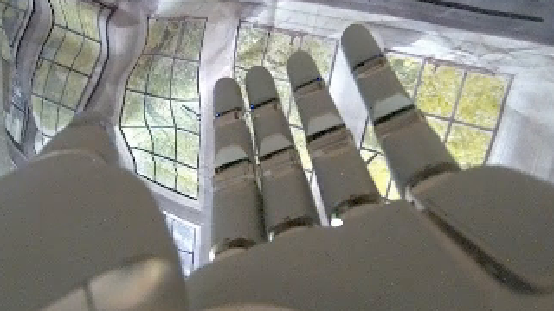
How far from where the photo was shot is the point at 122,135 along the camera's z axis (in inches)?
29.26

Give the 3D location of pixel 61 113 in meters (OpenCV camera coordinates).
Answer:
(-0.460, -0.083, 0.773)

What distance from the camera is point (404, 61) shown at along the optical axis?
563 mm

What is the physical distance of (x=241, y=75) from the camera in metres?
0.632

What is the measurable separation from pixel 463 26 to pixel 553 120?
16.2cm

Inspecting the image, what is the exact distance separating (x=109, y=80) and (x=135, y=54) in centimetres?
8.0

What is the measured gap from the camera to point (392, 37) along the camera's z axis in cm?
55.6

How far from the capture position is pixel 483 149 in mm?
559

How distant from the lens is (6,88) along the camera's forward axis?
2.952 feet

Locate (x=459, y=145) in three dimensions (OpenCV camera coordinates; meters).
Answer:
(0.251, -0.013, 0.567)

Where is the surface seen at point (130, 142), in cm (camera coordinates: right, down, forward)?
(-30.2, -2.5, 76.2)

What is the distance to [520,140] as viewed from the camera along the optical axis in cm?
55.0

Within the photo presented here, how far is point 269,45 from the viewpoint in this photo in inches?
23.78

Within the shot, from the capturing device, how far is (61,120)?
775 mm

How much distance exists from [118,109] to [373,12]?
19.21 inches
